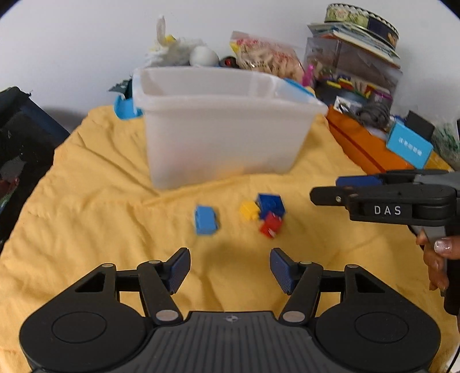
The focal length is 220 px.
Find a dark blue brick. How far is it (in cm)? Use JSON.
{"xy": [271, 204], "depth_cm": 25.8}
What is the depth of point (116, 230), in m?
0.207
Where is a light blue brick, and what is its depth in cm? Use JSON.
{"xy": [205, 219], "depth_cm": 22.7}
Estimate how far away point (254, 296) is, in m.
0.186
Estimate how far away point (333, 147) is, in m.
0.438
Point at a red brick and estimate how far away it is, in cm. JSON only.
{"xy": [271, 225], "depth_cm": 23.5}
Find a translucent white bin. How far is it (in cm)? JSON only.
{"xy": [218, 126], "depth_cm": 23.3}
